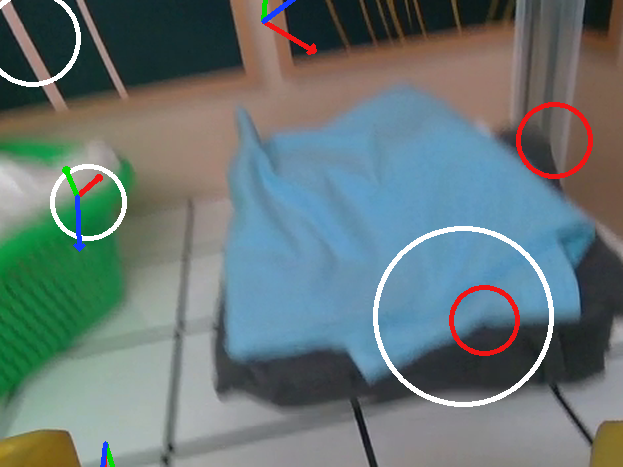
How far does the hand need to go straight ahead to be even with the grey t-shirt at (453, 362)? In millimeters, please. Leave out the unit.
142
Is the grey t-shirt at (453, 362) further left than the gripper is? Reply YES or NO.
NO
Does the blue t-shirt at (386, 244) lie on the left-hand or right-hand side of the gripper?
right
